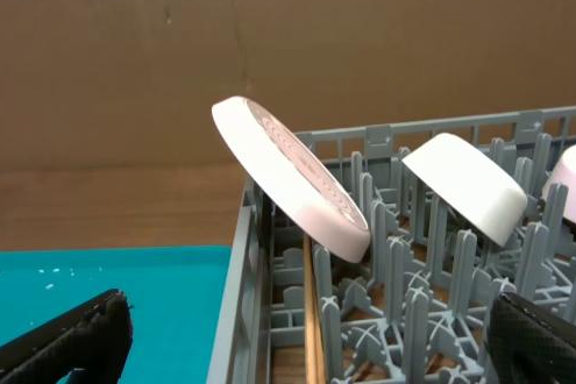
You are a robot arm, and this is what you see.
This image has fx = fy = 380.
Q1. How far away along the pointing direction is the teal tray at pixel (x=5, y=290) from the gripper fingertips, in inches?
A1. Around 9.0 in.

Q2. How far must the arm move sideways so the gripper is aligned with the teal tray, in inches?
A2. Left by 12.5 in.

